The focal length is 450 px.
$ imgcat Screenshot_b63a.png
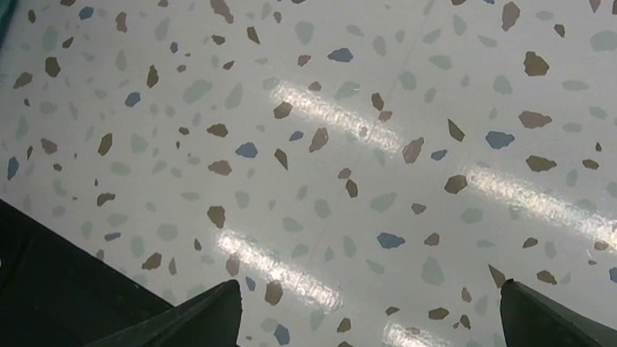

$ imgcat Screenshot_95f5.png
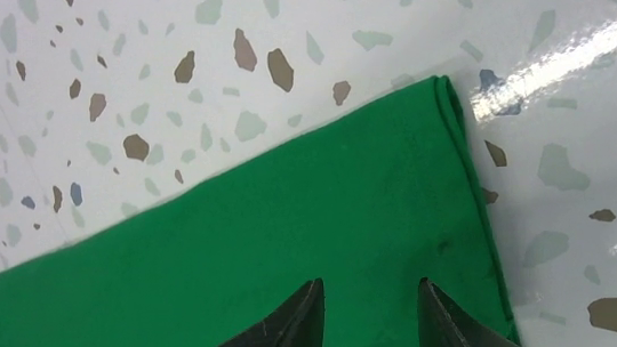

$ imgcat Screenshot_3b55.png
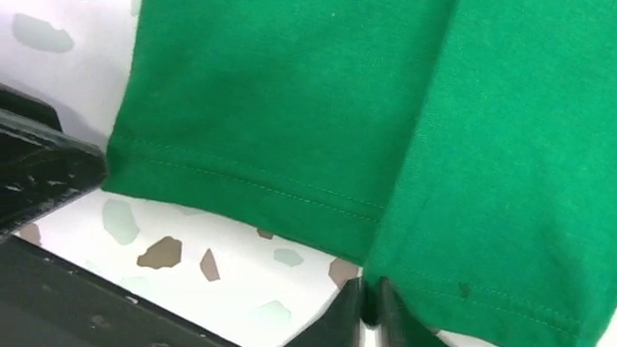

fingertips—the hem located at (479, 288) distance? approximately 4.7 cm
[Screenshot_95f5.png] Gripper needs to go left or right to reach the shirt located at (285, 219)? left
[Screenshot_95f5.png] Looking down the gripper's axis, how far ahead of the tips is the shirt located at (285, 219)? approximately 7.2 cm
